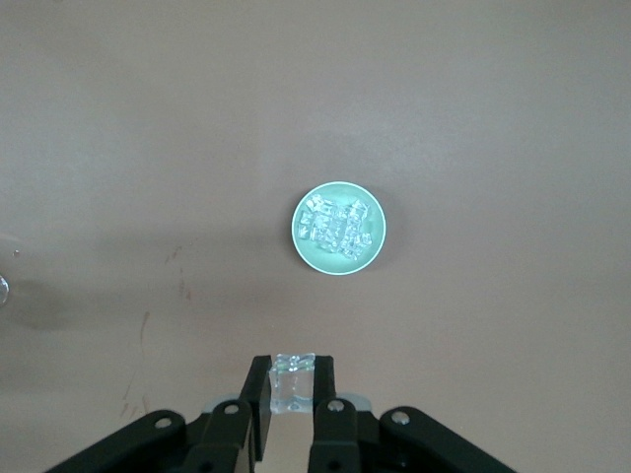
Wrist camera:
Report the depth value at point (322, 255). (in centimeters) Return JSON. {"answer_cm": 57.6}
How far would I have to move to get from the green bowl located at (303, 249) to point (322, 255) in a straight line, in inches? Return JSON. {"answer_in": 1.3}
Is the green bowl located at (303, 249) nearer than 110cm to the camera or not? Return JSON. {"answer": true}
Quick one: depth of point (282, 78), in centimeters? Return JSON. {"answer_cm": 56.5}
